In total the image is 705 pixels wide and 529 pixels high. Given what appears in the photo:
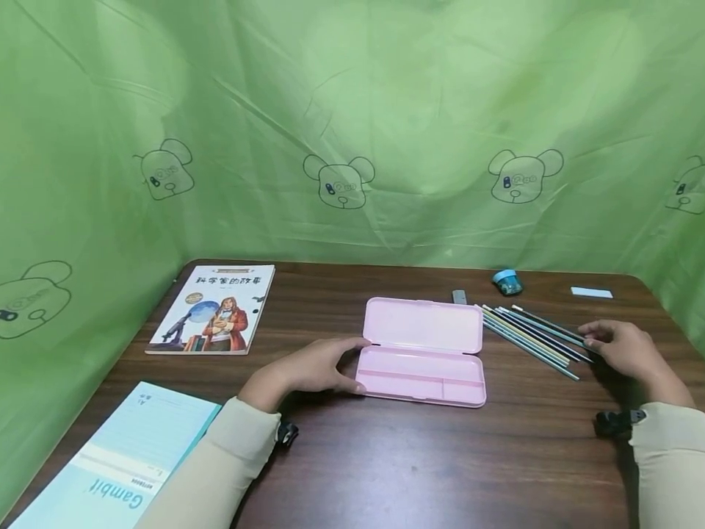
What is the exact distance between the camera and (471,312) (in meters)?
0.577

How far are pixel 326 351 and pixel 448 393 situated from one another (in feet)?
0.662

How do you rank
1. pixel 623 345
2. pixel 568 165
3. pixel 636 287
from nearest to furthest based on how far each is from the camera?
pixel 623 345 < pixel 568 165 < pixel 636 287

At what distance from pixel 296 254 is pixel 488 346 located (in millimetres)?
442

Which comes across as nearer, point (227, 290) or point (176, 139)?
point (176, 139)

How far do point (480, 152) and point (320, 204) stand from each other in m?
0.296

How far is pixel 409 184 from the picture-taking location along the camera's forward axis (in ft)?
1.925

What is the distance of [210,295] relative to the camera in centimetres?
69.6

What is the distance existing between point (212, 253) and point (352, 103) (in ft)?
1.546

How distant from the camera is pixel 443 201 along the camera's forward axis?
613 mm

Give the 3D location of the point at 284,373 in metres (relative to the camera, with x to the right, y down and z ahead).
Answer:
(-0.085, 0.153, 0.440)

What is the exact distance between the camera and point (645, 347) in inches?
18.34

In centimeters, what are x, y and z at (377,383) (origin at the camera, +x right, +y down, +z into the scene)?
(3.9, 20.4, 52.7)

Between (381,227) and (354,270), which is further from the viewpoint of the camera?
(354,270)

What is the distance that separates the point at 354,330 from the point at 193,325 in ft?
0.954

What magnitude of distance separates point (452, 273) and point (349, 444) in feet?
1.413

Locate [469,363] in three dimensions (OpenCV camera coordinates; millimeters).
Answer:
(190, 179, 541)

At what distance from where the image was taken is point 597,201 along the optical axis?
0.588 metres

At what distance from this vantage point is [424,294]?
2.249 feet

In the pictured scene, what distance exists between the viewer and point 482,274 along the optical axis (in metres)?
0.734

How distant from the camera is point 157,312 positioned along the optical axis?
0.677 meters

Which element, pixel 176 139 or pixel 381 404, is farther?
pixel 176 139

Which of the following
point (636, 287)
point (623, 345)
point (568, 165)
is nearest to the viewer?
point (623, 345)
